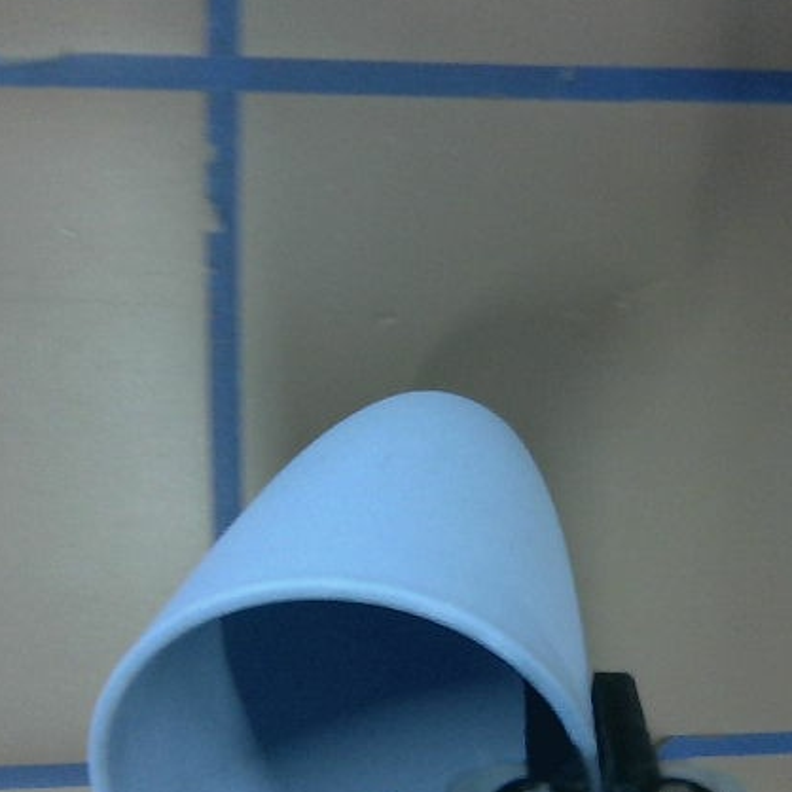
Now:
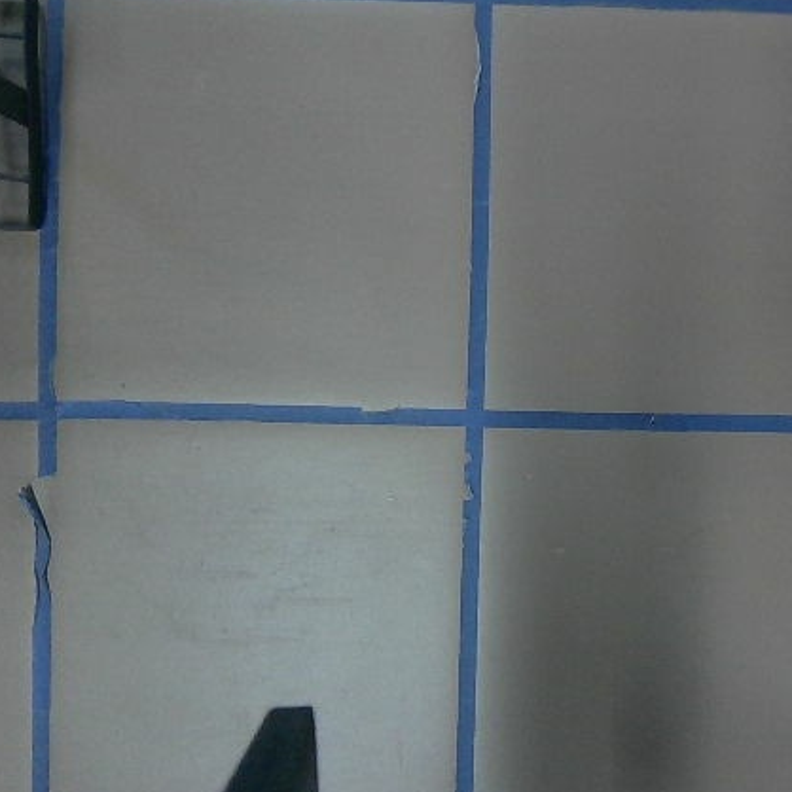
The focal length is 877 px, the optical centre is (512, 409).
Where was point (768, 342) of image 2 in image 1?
out of view
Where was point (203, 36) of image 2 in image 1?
out of view
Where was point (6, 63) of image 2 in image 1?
out of view
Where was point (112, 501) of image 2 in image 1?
out of view
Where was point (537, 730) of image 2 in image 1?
hidden
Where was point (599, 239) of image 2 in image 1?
out of view
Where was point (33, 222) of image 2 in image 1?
out of view
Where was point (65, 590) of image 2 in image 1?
out of view
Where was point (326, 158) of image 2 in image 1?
out of view
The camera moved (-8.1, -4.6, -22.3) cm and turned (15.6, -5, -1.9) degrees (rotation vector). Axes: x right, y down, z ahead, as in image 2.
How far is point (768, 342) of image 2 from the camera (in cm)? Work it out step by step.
In image 1: out of view, so can't triangulate
Depth by eye ≈ 49.9 cm
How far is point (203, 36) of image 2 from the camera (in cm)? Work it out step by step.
In image 1: out of view, so can't triangulate
Depth by eye ≈ 49.1 cm
